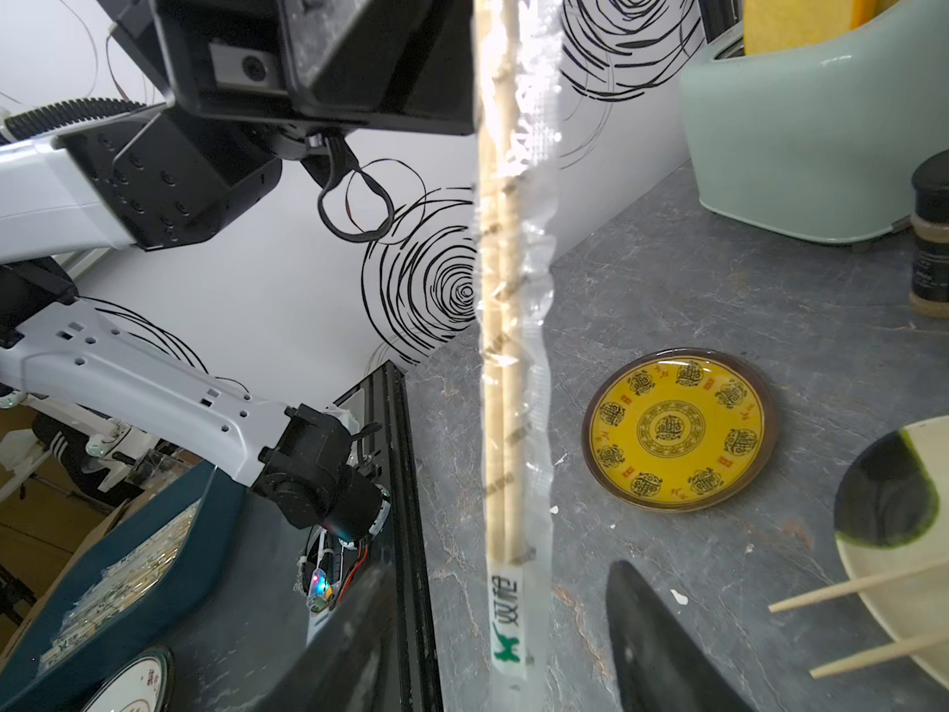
[request] To push the yellow plate at (678,428) off the farther of the photo's left and right edges, which side of it do I poke, left or right?
[reply] Right.
[request] One statement says the yellow plate at (678,428) is right of the image centre; another says it is left. Which should be accepted, the first or the second?
[reply] The first.
